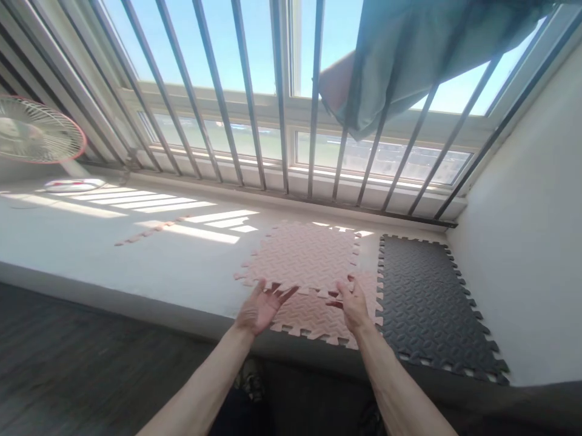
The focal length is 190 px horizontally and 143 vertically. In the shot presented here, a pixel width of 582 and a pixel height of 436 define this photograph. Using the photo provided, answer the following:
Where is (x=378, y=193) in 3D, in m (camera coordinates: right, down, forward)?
(0.392, -0.152, 0.788)

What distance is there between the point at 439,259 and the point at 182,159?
1372 millimetres

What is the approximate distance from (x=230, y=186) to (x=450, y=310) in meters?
1.175

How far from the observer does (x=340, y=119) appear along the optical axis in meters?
0.658

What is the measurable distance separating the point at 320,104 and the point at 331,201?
1.627 feet

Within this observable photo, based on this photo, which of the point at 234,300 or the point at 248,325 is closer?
the point at 248,325

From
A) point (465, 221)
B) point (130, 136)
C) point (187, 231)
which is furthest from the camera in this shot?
point (130, 136)

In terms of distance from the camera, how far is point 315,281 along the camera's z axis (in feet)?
1.544

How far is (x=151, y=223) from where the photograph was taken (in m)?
0.998

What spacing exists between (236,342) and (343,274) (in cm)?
27.0

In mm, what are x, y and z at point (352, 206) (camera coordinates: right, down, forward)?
(296, -73, 874)

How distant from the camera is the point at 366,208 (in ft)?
2.782

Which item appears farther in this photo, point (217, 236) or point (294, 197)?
point (294, 197)

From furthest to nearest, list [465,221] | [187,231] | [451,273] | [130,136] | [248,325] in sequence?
[130,136]
[187,231]
[465,221]
[451,273]
[248,325]

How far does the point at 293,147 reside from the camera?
0.951 m

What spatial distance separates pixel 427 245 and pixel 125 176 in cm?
172.9

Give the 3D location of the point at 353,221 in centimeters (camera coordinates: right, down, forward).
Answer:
(32.5, 2.4, 94.0)

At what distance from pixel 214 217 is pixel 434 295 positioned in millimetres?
1008

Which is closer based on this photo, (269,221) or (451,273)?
(451,273)

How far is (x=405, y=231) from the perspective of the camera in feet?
2.710

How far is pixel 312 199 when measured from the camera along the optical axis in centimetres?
95.7

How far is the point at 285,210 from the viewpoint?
104.0 cm

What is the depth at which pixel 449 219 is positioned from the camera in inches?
28.00
